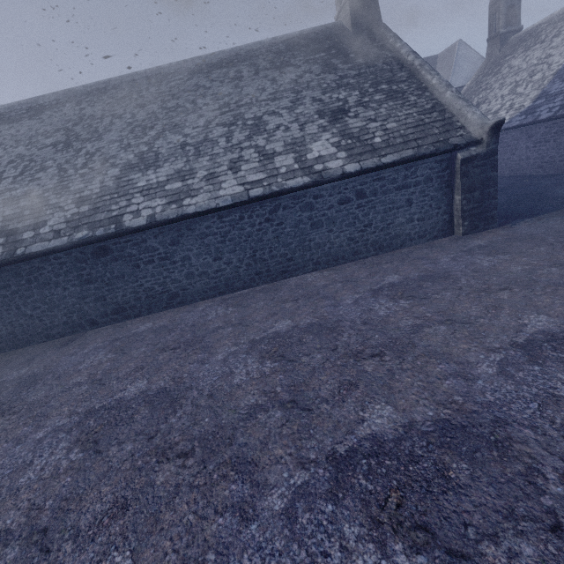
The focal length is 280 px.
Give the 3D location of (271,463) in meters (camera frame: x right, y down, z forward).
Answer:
(-0.12, 2.23, 3.45)

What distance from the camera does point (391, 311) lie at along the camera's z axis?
20.0 feet

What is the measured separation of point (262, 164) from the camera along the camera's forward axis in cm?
918

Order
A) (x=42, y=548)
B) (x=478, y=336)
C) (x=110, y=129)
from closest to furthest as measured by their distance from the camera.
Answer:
(x=42, y=548) < (x=478, y=336) < (x=110, y=129)

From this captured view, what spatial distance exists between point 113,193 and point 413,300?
959 centimetres

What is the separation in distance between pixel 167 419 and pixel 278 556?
2.76 meters

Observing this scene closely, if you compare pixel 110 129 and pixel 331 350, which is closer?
pixel 331 350

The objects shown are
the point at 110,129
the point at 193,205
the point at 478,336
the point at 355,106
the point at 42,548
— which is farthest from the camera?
the point at 110,129

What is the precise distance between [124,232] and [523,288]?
10.2 meters

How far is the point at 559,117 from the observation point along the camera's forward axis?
14.3m

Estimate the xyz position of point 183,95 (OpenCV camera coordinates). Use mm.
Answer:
(-4002, -7590, 11484)

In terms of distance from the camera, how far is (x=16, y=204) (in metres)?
9.50

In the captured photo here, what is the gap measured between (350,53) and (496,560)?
14880mm

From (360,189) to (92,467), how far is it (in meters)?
9.14

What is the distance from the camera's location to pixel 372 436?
347 cm

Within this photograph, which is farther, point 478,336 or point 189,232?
point 189,232

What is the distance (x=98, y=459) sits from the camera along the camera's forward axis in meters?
4.17

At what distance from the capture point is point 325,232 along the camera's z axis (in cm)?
932

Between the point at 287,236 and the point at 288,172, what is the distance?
201 centimetres

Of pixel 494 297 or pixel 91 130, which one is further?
pixel 91 130

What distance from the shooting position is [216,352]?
6.25m

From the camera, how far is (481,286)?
242 inches

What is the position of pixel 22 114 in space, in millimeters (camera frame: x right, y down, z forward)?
(-11504, -7441, 12500)
